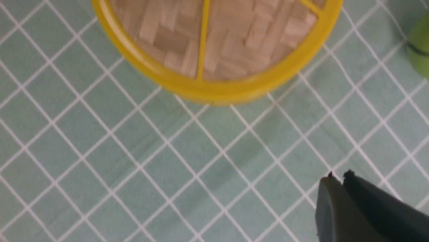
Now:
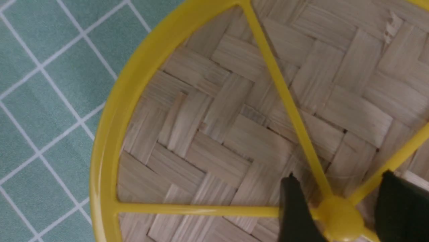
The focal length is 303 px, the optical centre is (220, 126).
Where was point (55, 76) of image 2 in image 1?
out of view
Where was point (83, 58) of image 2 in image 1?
out of view
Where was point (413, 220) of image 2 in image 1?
on the gripper
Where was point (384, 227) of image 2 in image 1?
on the gripper
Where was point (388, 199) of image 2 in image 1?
on the gripper
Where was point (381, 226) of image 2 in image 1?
on the gripper
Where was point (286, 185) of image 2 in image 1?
on the gripper
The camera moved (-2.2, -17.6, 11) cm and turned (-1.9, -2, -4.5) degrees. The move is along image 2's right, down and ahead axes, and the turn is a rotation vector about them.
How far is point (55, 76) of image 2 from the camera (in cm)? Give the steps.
Same point in image 1: out of view, so can't triangulate
Depth ≈ 22.4 cm
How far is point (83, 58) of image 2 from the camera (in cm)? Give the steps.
Same point in image 1: out of view, so can't triangulate
Depth ≈ 22.3 cm
